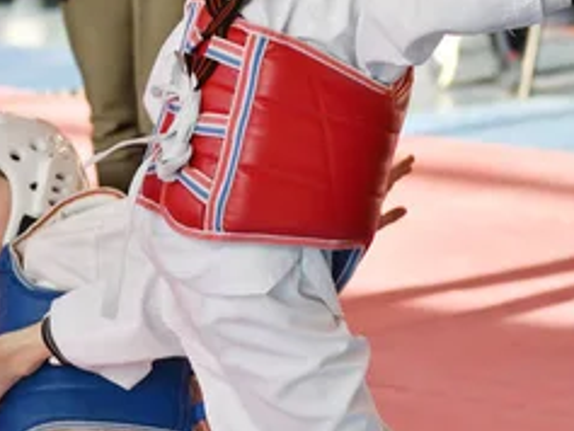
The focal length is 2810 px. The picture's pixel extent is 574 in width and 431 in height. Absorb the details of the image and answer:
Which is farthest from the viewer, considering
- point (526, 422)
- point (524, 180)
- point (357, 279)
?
point (524, 180)

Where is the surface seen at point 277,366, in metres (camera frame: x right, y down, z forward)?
(-0.01, 0.21, 3.97)

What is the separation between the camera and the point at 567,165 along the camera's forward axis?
987 centimetres

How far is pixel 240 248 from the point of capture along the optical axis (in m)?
3.98

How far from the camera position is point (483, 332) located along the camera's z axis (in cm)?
743

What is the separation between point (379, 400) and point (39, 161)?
2248 millimetres

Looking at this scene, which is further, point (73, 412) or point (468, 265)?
point (468, 265)

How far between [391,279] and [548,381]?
1261mm

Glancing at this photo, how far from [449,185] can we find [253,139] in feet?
18.3

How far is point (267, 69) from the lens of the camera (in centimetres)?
396

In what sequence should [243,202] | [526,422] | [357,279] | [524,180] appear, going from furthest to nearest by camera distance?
1. [524,180]
2. [357,279]
3. [526,422]
4. [243,202]

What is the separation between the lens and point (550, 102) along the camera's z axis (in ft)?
36.9

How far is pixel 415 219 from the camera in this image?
29.4 feet

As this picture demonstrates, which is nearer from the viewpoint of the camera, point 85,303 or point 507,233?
point 85,303

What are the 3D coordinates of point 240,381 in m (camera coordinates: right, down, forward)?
(-0.07, 0.24, 4.01)

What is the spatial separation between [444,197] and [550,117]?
1.72 meters

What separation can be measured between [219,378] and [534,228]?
4.80m

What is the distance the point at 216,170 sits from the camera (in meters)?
3.99

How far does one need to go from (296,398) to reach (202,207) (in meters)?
0.30

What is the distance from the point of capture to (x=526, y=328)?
7.48 m

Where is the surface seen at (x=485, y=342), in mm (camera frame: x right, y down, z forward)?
(515, 330, 7315)

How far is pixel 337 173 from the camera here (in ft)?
13.0

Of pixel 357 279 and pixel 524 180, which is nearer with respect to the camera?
pixel 357 279
